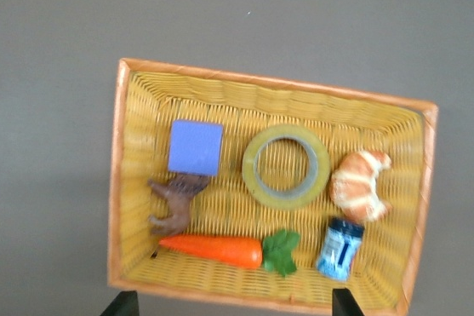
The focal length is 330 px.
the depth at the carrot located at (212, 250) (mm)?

About 444 mm from the camera.

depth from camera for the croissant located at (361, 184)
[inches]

About 16.9 in.

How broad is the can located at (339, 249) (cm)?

Something like 4.3 cm.

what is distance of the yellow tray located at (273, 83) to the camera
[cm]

About 38.1 cm from the camera.

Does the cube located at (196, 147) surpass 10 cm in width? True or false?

False.

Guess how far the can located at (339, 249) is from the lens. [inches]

The depth is 17.2 in.

